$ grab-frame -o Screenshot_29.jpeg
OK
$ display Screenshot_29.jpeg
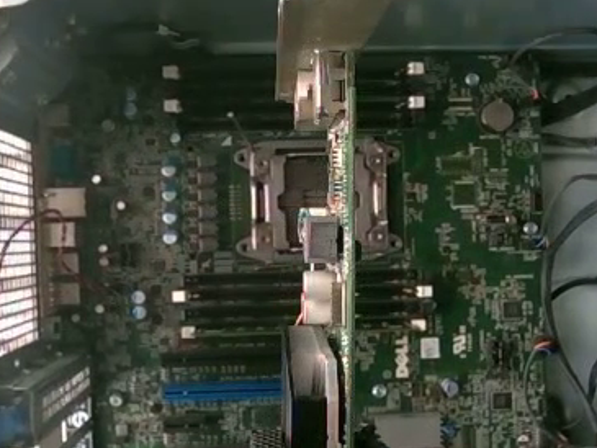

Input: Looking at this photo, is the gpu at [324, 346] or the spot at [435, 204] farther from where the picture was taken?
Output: The spot at [435, 204]
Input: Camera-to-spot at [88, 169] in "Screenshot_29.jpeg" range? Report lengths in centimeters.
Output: 39.7 cm
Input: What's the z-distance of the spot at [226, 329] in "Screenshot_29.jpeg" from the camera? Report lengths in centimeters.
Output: 39.5 cm
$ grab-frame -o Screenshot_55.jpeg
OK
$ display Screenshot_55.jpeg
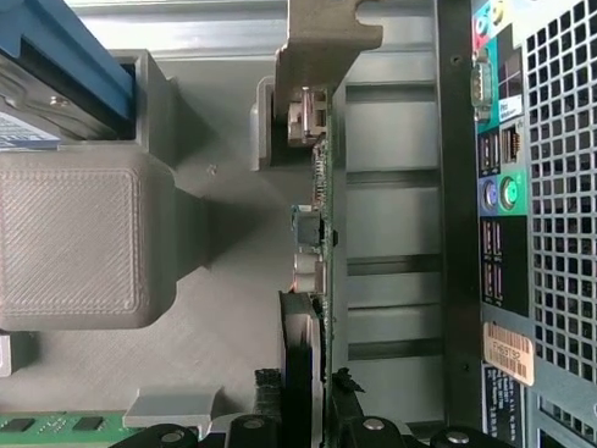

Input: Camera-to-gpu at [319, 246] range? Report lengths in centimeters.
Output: 14.8 cm
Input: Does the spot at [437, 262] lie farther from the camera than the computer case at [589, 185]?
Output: Yep
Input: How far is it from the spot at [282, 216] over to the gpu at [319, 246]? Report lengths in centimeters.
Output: 7.2 cm
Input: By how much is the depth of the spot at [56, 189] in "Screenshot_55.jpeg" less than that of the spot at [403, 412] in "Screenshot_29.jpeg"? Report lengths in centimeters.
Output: 32.8 cm
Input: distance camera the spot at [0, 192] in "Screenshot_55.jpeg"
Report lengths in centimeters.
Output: 7.4 cm
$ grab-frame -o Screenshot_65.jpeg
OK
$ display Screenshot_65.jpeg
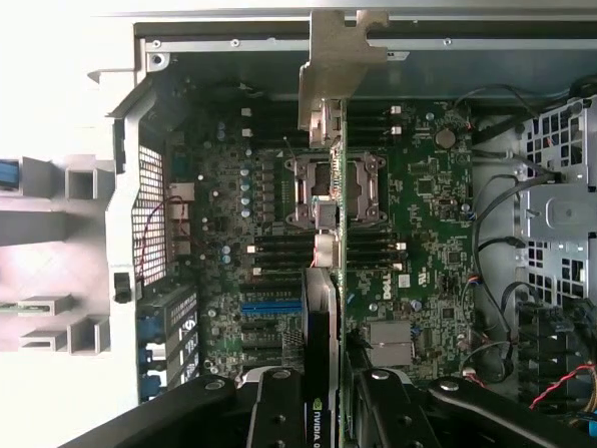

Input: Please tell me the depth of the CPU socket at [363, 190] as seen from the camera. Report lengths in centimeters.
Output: 39.8 cm
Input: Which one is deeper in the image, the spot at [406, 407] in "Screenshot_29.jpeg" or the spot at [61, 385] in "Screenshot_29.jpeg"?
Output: The spot at [406, 407] in "Screenshot_29.jpeg"
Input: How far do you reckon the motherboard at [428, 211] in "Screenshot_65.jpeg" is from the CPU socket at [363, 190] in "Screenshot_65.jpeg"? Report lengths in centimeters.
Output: 7.2 cm
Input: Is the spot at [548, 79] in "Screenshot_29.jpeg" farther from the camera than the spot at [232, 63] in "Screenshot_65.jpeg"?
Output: Yep
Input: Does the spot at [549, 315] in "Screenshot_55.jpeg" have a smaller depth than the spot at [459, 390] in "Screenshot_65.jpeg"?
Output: Nope
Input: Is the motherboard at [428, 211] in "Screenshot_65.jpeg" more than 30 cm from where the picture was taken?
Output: Yep
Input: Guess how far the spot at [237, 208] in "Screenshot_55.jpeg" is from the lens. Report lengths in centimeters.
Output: 21.7 cm
